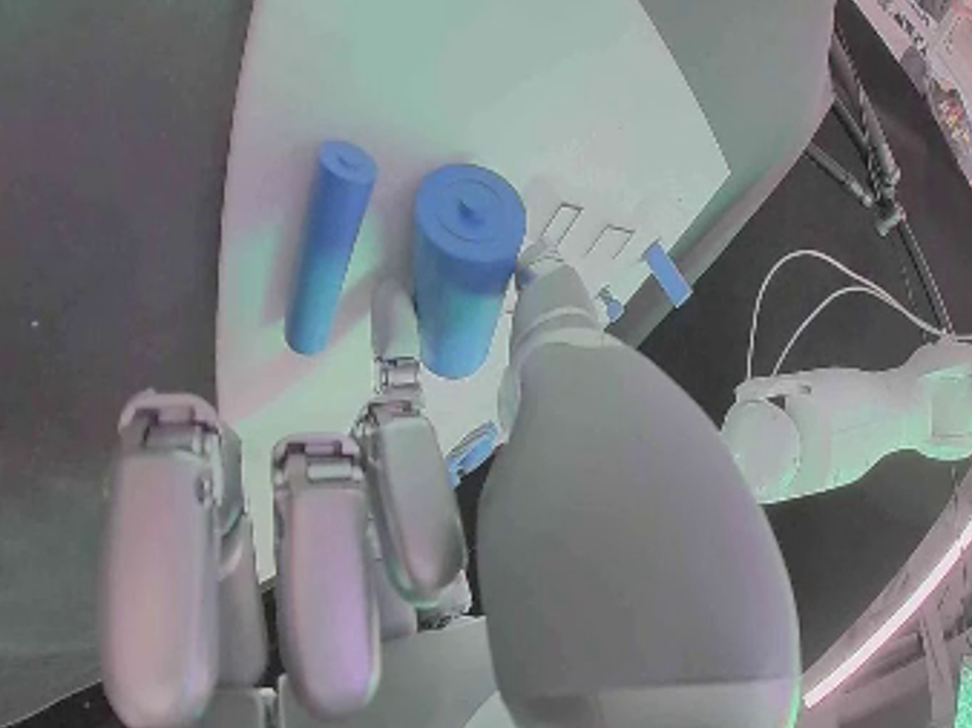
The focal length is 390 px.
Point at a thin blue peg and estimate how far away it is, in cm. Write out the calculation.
Position in the image: (329, 243)
Edges: (301, 351), (353, 144)
Apparent size = sqrt((353 - 301)^2 + (351 - 144)^2) = 213 px
Real size ≈ 4.8 cm
Distance = focal length * real size / apparent size = 390 * 4.8 / 213 = 8.8 cm
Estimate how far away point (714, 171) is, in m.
0.26
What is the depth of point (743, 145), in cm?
26.5
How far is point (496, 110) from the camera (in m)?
0.10
